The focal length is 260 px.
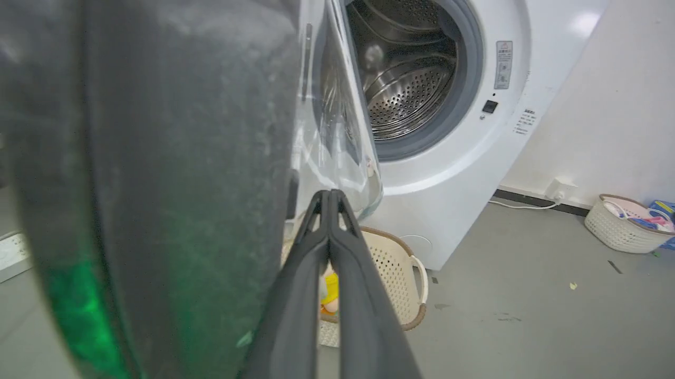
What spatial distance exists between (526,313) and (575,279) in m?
0.32

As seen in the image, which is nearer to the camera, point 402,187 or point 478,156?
point 478,156

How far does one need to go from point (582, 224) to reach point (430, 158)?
1150 mm

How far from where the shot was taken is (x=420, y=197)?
0.58 m

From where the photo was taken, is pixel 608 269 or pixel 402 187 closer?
pixel 402 187

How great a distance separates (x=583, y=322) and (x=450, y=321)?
436mm

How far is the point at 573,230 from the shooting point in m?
1.08

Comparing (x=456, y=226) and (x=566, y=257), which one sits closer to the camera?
(x=456, y=226)

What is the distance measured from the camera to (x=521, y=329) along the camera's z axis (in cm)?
64.4

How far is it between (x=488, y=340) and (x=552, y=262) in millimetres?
502

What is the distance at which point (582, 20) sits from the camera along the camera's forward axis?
37.2 centimetres

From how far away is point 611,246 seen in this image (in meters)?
1.02

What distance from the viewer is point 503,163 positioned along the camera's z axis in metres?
0.52

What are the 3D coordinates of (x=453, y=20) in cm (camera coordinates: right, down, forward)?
(19.8, -27.2, 41.4)

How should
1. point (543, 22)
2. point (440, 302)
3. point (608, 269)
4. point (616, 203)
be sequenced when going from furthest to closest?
point (616, 203) → point (608, 269) → point (440, 302) → point (543, 22)

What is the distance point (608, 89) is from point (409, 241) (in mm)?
994

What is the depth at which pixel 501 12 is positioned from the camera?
39.4 cm

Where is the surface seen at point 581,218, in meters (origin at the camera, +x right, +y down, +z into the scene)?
(1.191, 0.166, 1.178)

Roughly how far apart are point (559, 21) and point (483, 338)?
673mm

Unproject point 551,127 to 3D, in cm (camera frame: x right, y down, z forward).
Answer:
(87.0, -22.9, 98.8)

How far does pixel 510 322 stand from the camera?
2.150 feet

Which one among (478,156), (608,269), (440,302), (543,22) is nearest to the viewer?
(543,22)

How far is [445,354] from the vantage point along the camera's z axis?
560 mm
